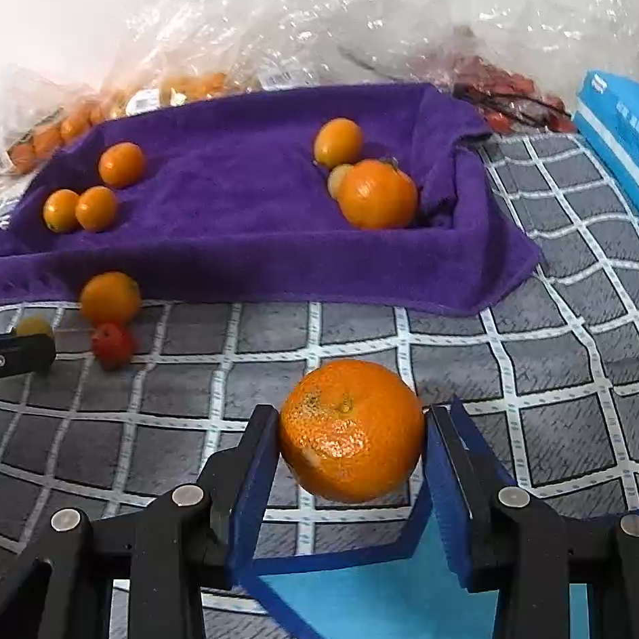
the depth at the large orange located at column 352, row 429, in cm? I'd say 10.2 cm.
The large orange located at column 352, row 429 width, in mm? Somewhere near 39 mm.
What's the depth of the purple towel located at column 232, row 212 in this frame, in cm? Its depth is about 26.3 cm.
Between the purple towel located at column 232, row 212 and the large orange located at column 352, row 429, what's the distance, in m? Approximately 0.203 m.
